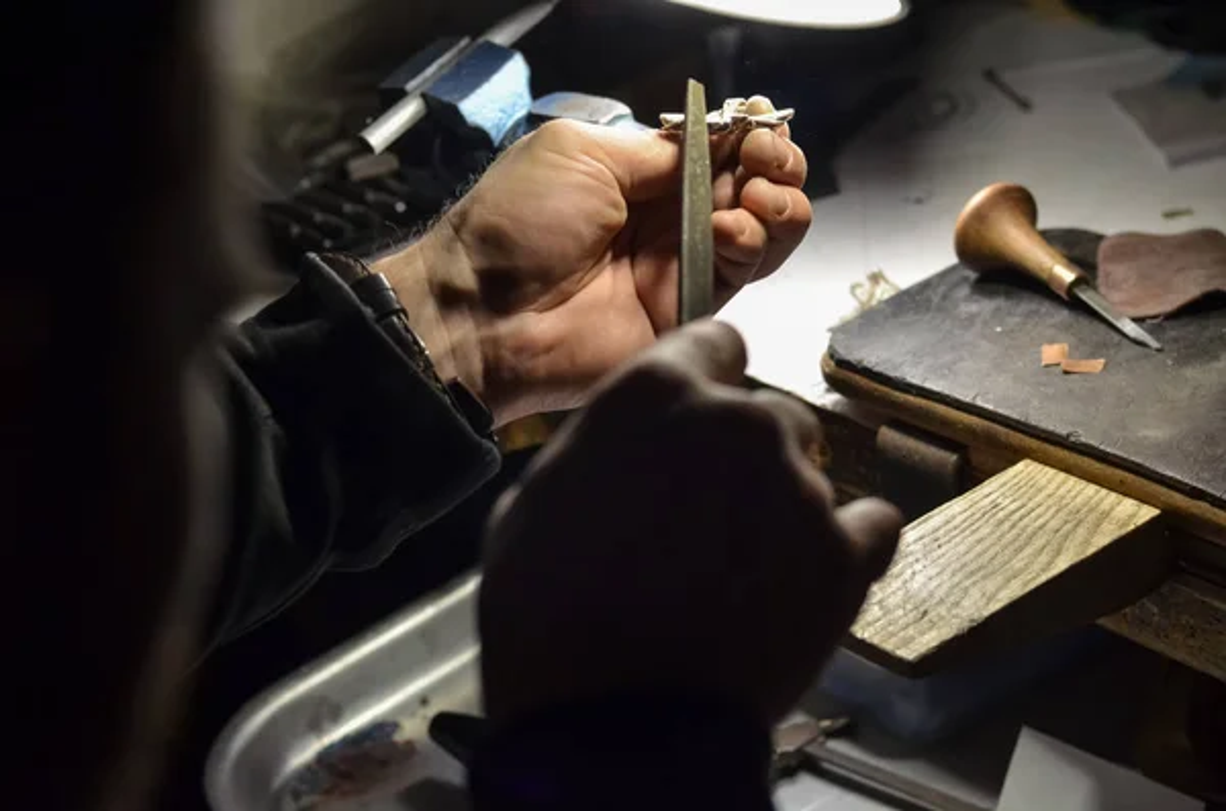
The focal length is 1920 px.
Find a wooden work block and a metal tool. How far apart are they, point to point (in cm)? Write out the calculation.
Wooden work block: at (1008, 570), depth ≈ 74.2 cm
Metal tool: at (695, 213), depth ≈ 71.1 cm
Gap in the image plane ≈ 18.2 cm
Depth gap = 74.2 − 71.1 = 3.1 cm
Straight-line distance = √(gap in the image plane² + depth gap²) = √(18.2² + 3.1²) = 18.5 cm
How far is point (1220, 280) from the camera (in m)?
0.929
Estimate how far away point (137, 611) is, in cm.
51.2
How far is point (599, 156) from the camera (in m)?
0.866
